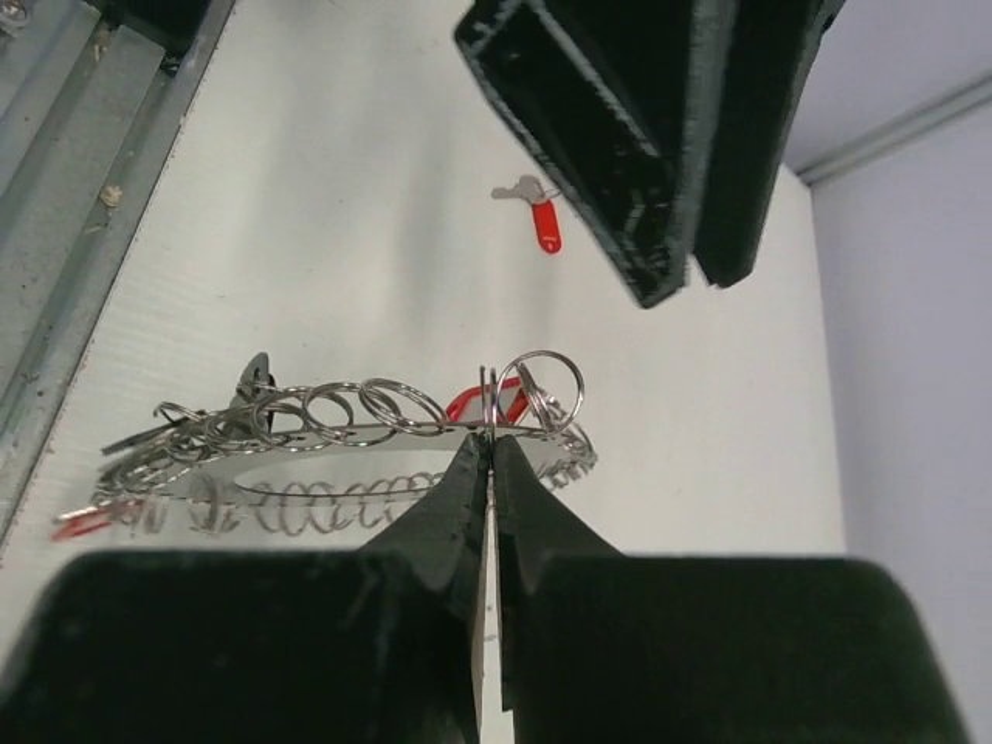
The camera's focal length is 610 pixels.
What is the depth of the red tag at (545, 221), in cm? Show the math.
Physical size: about 4.1 cm
Opposite edges: (541, 201), (552, 253)
Size in the image = sqrt((552 - 541)^2 + (253 - 201)^2) = 53 px
Depth = focal length * physical size / size in the image = 610 * 4.1 / 53 = 47.2 cm
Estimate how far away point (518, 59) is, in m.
0.153
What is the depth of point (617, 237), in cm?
15.7
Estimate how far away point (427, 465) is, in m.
0.346
